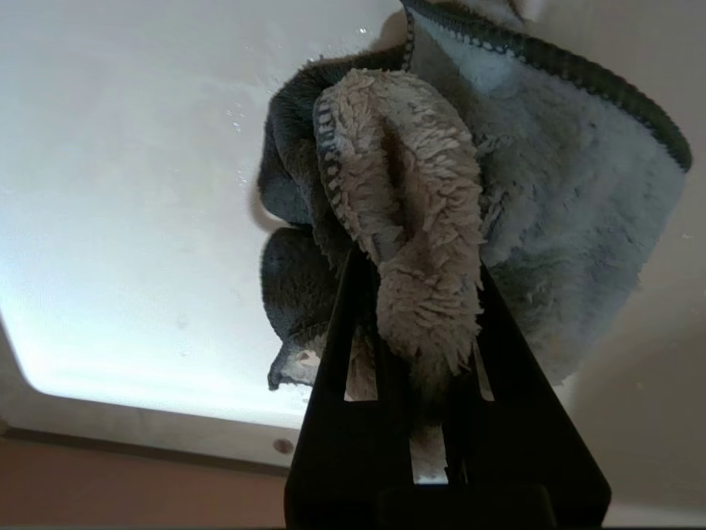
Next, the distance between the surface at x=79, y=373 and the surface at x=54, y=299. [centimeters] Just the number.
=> 4.2
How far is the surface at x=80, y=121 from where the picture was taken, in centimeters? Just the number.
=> 20.6
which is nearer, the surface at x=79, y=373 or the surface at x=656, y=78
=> surface at x=656, y=78
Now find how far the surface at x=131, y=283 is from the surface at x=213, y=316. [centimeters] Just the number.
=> 4.0
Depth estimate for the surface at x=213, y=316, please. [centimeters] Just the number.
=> 23.5
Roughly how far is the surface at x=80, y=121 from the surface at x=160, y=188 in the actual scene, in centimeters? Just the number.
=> 4.0
